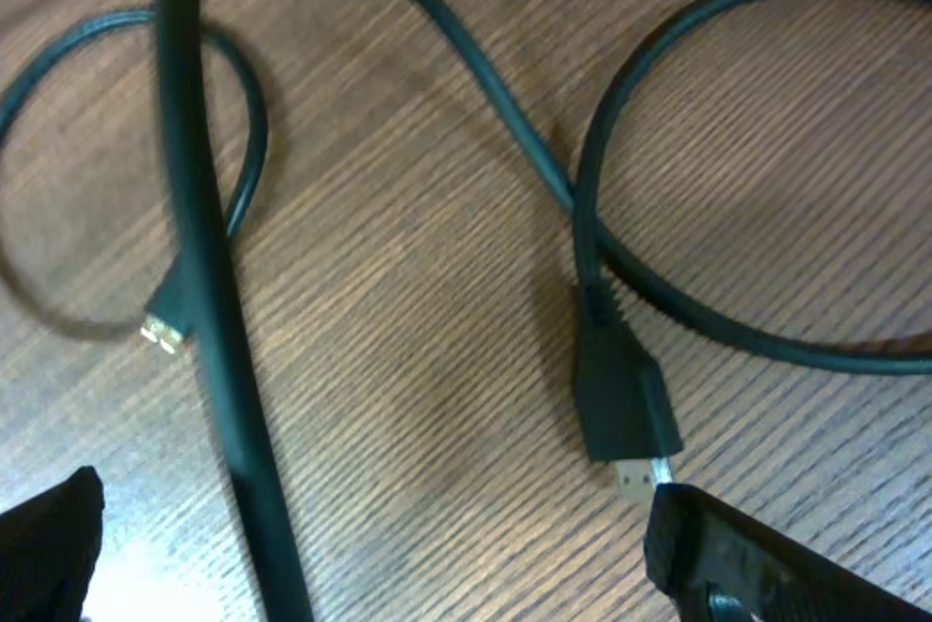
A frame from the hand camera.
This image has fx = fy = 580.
Q1. In this image, is the plug at (629, 431) less than 3.1 centimetres from the tips of the fingers? True or false?
A1. false

